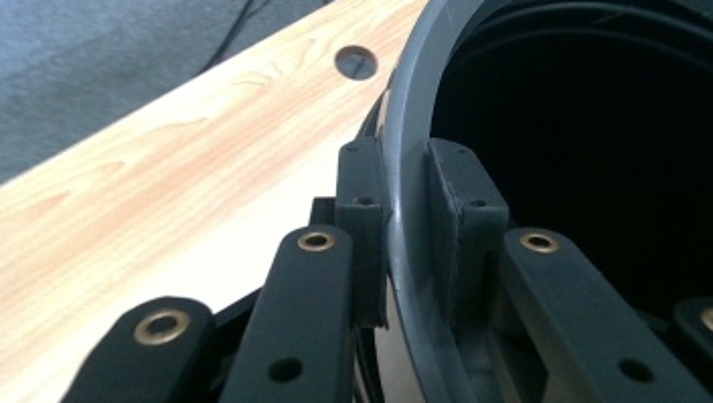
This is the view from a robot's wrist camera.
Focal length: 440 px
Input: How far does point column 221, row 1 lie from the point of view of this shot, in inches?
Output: Its depth is about 50.6 in.
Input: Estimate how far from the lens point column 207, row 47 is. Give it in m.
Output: Its depth is about 1.215 m.
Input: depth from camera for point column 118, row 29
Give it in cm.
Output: Roughly 119.8 cm.
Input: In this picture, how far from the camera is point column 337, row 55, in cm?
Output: Looks like 49.5 cm.
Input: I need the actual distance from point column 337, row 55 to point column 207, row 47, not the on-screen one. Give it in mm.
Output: About 858 mm, straight-line.
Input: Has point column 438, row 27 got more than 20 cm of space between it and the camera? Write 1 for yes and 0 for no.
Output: 0
